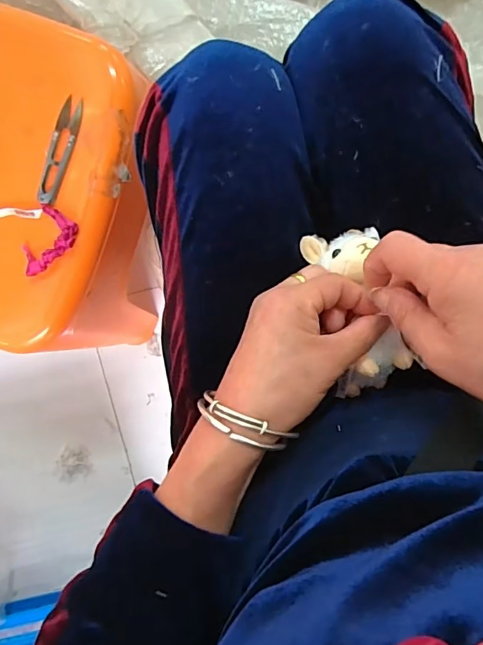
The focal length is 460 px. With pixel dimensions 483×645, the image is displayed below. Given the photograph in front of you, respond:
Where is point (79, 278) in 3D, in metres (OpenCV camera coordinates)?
(-0.162, -0.044, 0.461)

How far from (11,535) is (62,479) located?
0.469 feet

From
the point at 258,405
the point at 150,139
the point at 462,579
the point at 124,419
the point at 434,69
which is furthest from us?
the point at 124,419

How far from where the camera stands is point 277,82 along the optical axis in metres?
0.31

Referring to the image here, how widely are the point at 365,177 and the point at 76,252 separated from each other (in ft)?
0.93

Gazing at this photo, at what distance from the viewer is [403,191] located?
1.023ft

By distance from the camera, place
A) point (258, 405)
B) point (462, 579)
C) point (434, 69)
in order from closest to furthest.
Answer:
point (462, 579) → point (258, 405) → point (434, 69)

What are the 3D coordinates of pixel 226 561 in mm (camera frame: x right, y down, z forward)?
(-10, 156, 300)

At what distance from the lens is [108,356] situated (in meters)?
0.81

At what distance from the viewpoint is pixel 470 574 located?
0.693 feet

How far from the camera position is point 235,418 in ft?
0.90

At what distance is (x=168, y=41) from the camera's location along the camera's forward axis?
535 mm

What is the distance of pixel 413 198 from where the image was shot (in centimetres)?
31.1

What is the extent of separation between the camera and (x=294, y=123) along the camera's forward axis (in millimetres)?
323

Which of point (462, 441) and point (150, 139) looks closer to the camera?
point (462, 441)

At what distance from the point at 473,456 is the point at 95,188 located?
0.39 meters

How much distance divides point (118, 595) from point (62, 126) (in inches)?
15.83

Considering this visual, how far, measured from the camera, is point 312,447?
327 mm

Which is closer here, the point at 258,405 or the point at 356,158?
the point at 258,405

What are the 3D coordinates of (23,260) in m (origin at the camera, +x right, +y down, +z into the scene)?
(-0.216, -0.062, 0.456)

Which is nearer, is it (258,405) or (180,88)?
(258,405)

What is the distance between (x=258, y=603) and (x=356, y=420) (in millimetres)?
133

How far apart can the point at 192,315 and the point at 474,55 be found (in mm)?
693
